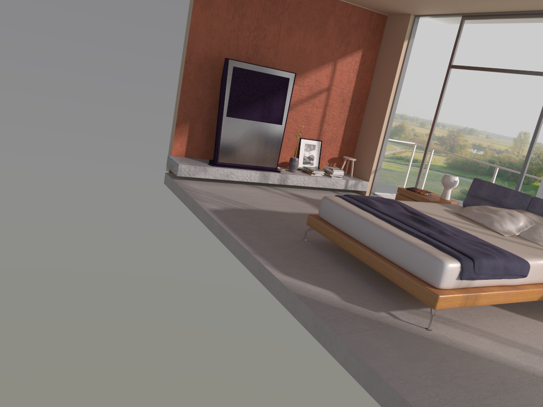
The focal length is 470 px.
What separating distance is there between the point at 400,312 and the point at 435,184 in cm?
2202

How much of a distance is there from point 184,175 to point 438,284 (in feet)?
13.6

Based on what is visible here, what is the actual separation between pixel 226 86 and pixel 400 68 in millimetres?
3119

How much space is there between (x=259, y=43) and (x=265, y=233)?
11.5 feet

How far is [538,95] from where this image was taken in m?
22.8

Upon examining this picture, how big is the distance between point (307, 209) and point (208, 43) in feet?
9.43

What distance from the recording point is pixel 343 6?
308 inches

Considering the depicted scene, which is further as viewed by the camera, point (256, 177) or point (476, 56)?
point (476, 56)

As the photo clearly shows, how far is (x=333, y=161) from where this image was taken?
28.6 feet

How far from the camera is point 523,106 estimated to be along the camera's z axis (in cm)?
2299

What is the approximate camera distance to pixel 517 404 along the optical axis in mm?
2979

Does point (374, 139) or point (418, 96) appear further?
point (418, 96)

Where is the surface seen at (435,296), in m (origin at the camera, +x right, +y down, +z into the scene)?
(1.29, 0.73, 3.70)

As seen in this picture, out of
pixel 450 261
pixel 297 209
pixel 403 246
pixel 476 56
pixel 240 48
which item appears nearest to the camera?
pixel 450 261

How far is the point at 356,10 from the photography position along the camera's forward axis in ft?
26.1

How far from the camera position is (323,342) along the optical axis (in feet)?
11.6

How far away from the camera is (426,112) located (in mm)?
23953

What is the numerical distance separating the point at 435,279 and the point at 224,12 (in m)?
5.08

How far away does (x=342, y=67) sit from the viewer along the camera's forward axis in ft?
26.7

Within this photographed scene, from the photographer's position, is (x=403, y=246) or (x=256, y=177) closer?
(x=403, y=246)

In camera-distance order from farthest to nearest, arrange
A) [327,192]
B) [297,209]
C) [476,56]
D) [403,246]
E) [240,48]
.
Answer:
[476,56] > [327,192] > [240,48] > [297,209] > [403,246]

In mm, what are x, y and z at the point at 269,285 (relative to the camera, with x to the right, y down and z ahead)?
(-22, 752, 4290)

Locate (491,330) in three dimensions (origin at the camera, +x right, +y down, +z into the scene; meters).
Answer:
(1.86, 1.07, 3.98)
